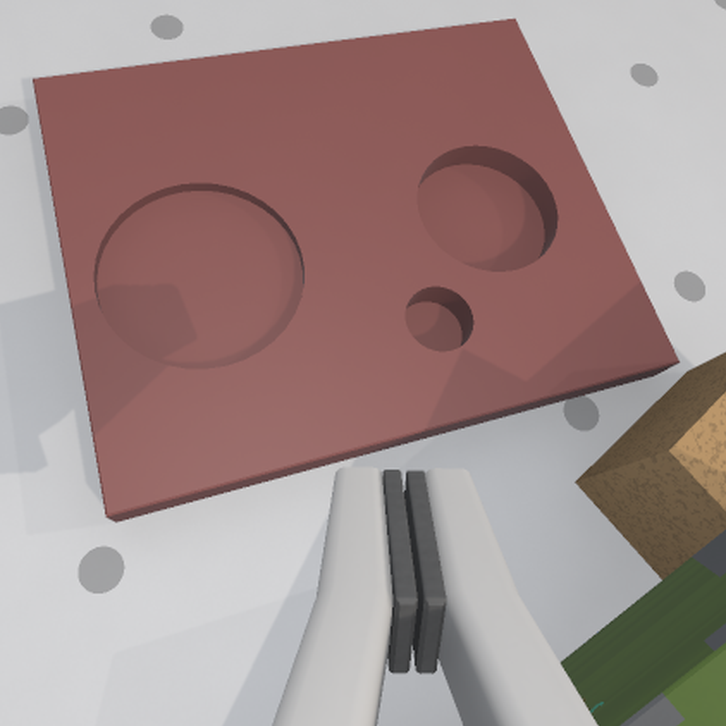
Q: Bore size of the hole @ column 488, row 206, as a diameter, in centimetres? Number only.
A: 4.2
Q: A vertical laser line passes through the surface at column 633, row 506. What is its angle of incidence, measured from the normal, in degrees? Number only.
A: 90
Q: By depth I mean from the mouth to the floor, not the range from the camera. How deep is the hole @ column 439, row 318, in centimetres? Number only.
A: 1.0
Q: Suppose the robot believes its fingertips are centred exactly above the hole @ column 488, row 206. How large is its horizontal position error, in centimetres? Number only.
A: 10.3
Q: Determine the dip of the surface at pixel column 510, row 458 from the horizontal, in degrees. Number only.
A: 0
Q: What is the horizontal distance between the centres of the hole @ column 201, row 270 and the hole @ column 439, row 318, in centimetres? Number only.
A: 6.4
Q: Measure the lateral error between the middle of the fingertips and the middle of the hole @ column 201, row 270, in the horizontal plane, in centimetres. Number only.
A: 7.5
